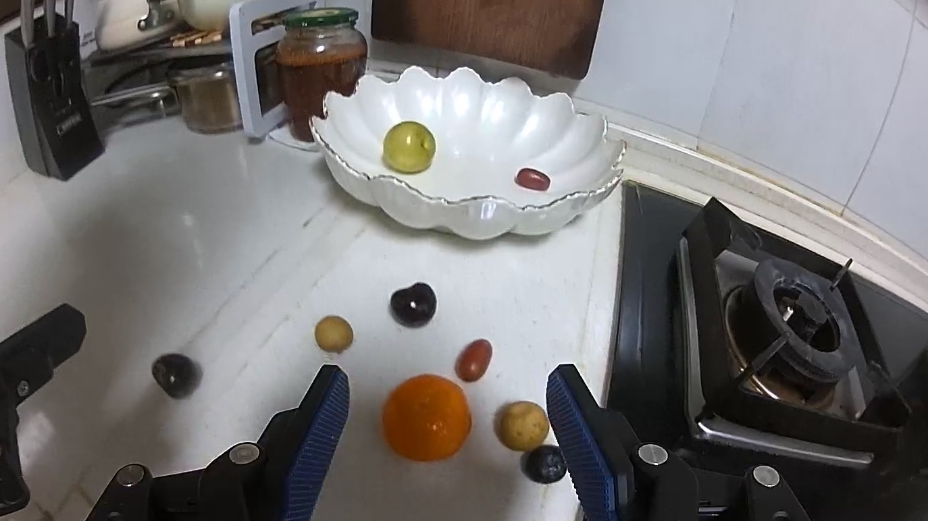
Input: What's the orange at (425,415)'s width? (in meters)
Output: Around 0.04 meters
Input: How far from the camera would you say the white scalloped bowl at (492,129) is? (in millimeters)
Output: Around 460 millimeters
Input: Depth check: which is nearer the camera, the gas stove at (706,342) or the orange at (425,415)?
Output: The orange
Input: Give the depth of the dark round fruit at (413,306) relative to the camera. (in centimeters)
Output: Around 25 centimeters
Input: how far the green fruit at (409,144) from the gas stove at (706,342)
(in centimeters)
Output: Around 29 centimeters
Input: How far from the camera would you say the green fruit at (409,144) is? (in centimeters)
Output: Around 36 centimeters
